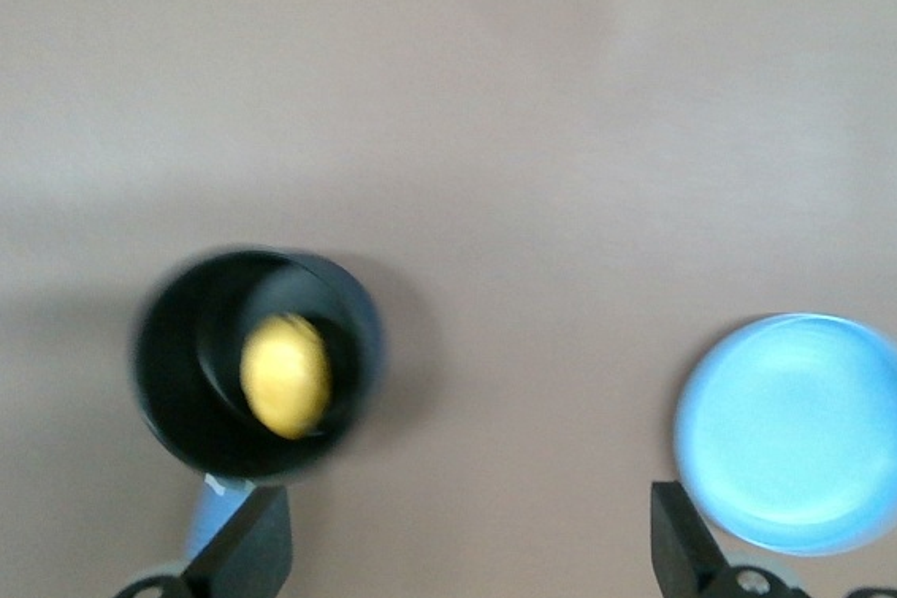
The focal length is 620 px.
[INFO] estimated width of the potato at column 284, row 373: 0.07m
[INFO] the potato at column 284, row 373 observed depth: 0.46m
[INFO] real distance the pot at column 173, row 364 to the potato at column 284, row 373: 0.09m
